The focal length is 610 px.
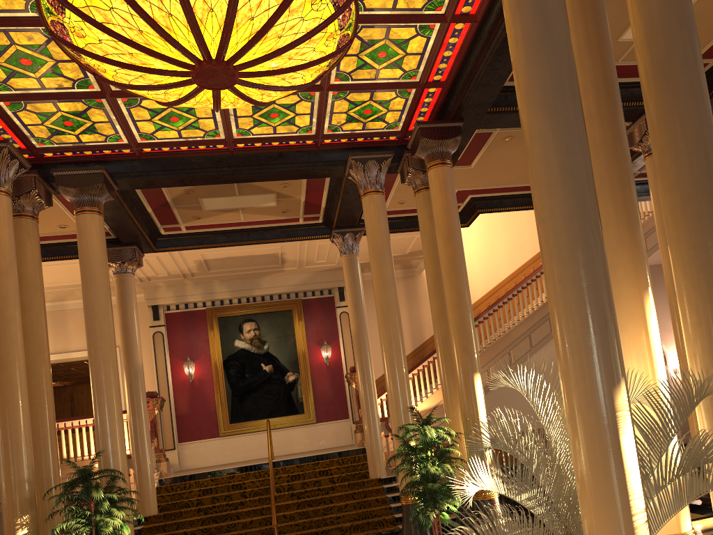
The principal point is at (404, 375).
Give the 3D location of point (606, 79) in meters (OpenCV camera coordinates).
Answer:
(1.42, -2.13, 4.34)

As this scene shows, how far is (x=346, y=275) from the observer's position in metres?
12.1

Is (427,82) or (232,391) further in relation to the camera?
(232,391)

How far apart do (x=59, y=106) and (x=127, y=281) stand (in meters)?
4.47

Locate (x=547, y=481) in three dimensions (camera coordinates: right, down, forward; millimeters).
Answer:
(917, 668, 3831)

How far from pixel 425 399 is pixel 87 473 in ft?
24.8

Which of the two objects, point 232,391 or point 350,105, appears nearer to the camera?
point 350,105

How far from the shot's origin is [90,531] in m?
7.11

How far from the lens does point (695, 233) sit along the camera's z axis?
3455 millimetres

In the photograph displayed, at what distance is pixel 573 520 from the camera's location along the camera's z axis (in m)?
3.73

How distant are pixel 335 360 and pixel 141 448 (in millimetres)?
6674

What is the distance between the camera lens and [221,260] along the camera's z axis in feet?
46.7

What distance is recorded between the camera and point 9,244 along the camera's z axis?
723cm

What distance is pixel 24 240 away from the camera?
7.96 m

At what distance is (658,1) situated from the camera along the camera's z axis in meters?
3.55

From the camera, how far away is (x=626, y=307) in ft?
13.9

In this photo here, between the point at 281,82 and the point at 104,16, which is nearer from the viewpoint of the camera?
the point at 104,16

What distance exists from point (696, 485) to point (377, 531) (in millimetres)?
7269

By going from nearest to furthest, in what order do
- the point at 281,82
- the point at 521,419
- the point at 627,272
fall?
the point at 627,272 < the point at 281,82 < the point at 521,419

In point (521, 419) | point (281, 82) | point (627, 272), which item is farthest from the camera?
point (521, 419)

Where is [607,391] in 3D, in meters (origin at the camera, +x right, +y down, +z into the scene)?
(1.07, 0.09, 3.20)

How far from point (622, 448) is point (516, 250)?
15.9m

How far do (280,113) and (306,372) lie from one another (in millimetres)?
9208
